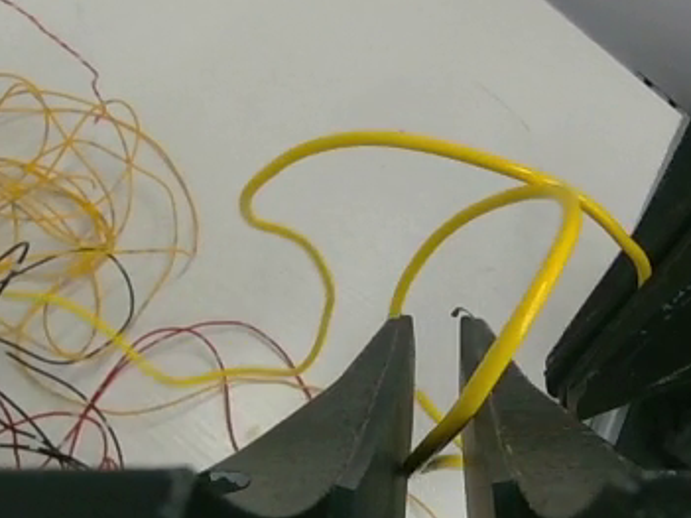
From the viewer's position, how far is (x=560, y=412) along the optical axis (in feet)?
0.310

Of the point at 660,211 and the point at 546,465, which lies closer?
the point at 546,465

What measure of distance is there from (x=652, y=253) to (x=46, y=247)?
0.336m

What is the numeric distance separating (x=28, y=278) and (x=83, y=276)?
0.026 metres

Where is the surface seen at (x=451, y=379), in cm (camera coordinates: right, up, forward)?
(6.1, -7.5, 47.1)

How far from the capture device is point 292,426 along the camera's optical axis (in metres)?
0.094

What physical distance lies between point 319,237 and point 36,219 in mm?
156

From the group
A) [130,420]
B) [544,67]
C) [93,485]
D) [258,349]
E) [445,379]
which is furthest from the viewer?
[544,67]

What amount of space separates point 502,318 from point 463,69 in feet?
0.683

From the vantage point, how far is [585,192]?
58.7cm

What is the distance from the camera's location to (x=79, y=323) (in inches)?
16.02

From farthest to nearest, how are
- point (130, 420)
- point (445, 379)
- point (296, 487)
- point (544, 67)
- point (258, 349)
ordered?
point (544, 67), point (445, 379), point (258, 349), point (130, 420), point (296, 487)

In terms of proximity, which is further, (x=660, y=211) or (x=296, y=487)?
(x=660, y=211)

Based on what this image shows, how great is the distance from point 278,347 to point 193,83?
0.182 meters

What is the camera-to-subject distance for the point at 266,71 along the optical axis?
52.6 centimetres

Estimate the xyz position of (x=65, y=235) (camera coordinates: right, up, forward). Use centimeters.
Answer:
(-15.0, 1.2, 42.6)

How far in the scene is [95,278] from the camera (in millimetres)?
420

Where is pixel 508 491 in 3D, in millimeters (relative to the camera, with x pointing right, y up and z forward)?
(14, -21, 69)

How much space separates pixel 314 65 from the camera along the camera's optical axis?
542 millimetres

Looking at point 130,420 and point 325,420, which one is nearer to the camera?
point 325,420

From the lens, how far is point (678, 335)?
0.541 feet

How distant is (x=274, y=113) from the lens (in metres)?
0.512

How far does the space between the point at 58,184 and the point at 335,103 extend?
7.43 inches
